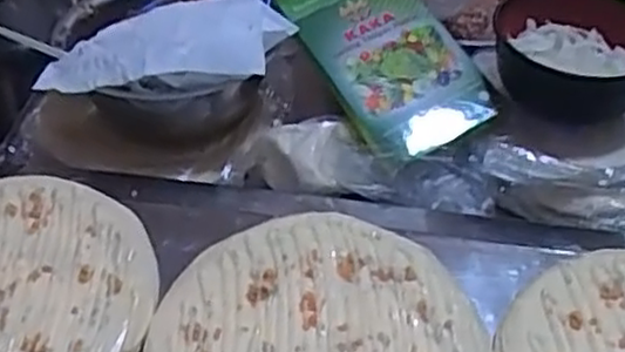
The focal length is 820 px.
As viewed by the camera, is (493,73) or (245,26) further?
(493,73)

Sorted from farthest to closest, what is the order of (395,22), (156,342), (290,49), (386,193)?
(290,49) → (395,22) → (386,193) → (156,342)

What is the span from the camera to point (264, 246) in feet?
1.811

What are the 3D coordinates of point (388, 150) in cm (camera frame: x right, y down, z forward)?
(6.1, -2.0, 65.9)

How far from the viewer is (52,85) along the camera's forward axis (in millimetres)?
669

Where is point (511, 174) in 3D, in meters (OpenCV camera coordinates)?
(0.165, -0.001, 0.674)

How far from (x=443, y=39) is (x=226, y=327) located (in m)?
0.339

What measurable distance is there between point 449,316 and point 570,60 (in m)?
0.305

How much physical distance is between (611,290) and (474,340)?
3.83 inches

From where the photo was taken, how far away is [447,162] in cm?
66.8

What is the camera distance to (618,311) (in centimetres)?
50.7

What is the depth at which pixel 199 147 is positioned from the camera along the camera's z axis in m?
0.744

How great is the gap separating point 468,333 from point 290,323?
11.0 cm

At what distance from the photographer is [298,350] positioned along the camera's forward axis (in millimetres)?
500

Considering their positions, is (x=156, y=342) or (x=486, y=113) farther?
(x=486, y=113)

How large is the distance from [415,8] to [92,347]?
0.406m

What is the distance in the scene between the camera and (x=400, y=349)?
494 millimetres

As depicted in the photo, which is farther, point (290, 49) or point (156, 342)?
point (290, 49)

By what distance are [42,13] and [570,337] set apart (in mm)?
701

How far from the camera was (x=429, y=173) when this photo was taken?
2.206 feet

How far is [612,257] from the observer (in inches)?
21.11

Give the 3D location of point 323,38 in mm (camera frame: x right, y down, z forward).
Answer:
(9, -122, 728)

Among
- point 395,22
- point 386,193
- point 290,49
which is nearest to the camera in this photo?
point 386,193
